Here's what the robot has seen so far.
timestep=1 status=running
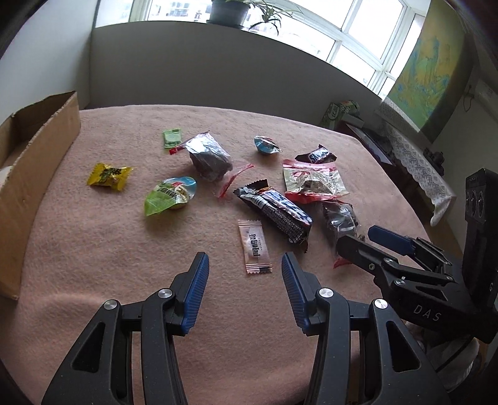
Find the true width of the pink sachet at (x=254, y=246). About 2.0 cm, judging by the image.
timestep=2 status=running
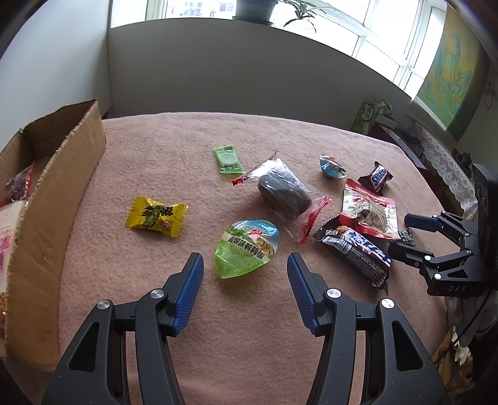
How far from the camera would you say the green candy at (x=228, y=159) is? Roughly 19.4 cm.
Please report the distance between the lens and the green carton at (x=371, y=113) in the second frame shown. Maybe 68.4 cm.
